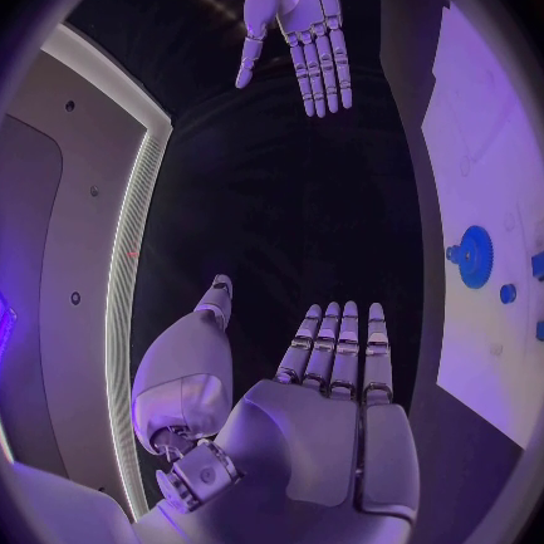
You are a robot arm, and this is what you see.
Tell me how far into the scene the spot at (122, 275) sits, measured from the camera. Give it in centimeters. Roughly 103.3 centimeters
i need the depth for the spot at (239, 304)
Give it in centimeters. Roughly 75.7 centimeters
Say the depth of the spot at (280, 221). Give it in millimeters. Roughly 717 millimeters
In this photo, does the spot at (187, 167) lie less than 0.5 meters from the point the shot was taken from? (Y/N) N
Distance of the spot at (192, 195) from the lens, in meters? Roughly 0.955 meters
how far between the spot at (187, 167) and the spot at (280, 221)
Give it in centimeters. Roughly 78.8 centimeters
